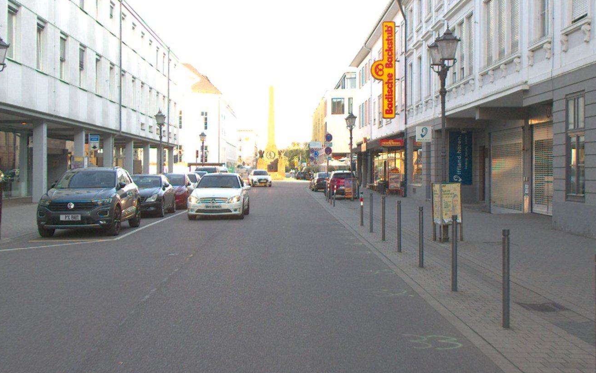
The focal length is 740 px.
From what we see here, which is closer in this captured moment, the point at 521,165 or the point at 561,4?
the point at 561,4

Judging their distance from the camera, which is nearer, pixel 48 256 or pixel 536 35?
pixel 48 256

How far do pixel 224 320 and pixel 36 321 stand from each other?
187 centimetres

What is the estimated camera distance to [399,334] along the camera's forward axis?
6959mm

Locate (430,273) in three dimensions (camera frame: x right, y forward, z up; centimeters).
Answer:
(201, 1118, -126)

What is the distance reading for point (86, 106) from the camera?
37632 mm

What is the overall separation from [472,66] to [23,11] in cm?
1749

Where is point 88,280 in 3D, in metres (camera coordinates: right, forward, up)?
(-2.91, 10.30, -1.23)

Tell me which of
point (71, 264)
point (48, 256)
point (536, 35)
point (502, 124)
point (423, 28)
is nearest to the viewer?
point (71, 264)

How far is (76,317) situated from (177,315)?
1.02m

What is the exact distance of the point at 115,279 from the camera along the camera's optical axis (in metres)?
10.3

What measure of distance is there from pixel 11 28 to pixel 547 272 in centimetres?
2373

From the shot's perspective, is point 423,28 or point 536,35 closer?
point 536,35

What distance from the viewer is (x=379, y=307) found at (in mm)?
8291

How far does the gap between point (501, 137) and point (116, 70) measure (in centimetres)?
2428

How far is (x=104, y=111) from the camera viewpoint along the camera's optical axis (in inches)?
1626

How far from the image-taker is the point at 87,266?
11851 mm

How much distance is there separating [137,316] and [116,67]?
38613mm

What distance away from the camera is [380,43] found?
179ft

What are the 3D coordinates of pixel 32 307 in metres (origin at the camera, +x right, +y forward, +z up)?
(-2.95, 8.28, -1.28)

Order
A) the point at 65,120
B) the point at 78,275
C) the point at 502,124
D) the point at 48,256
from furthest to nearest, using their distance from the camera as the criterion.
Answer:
the point at 65,120
the point at 502,124
the point at 48,256
the point at 78,275

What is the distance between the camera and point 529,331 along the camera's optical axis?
286 inches

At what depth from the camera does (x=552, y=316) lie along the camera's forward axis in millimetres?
8135
